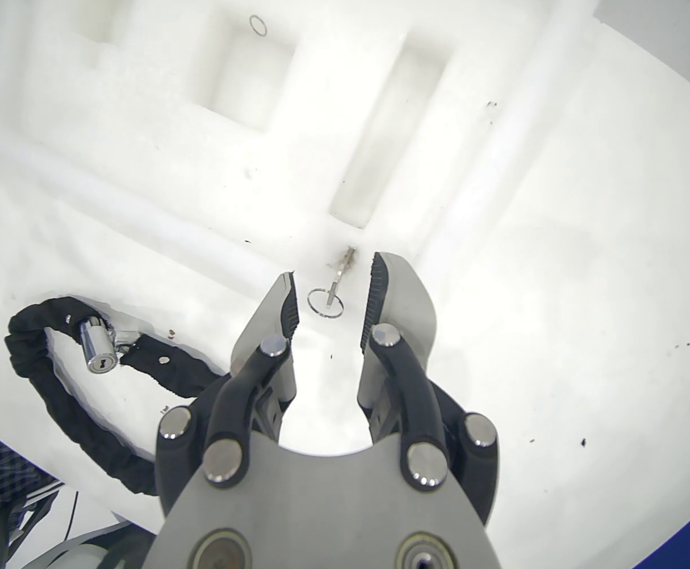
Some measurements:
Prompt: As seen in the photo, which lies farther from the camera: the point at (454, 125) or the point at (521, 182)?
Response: the point at (521, 182)

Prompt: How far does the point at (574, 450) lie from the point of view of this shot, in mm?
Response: 221mm

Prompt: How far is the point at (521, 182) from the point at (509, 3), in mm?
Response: 94mm

